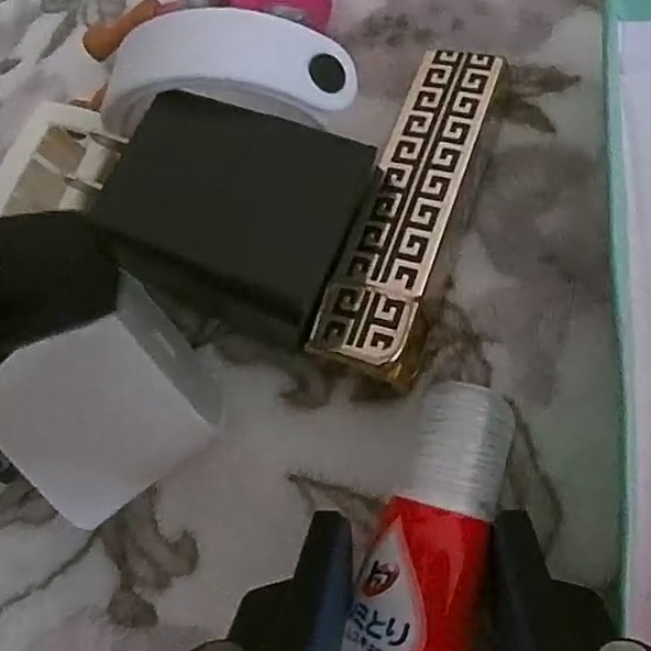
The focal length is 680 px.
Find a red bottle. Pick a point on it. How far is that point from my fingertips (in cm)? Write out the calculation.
Where the fingertips would meet: at (418, 540), depth ≈ 12.9 cm
Red bottle: at (409, 628), depth ≈ 10.8 cm
Ahead = object depth - fingertip depth = 10.8 - 12.9 = -2.1 cm
Right of the fingertips ≈ -0.2 cm
Down from the fingertips ≈ 1.0 cm
Straight-line distance = √(ahead² + right² + down²) = √((-2.1)² + (-0.2)² + 1.0²) = 2.3 cm
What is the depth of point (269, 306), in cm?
12.7
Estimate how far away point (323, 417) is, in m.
0.146
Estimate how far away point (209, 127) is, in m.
0.130
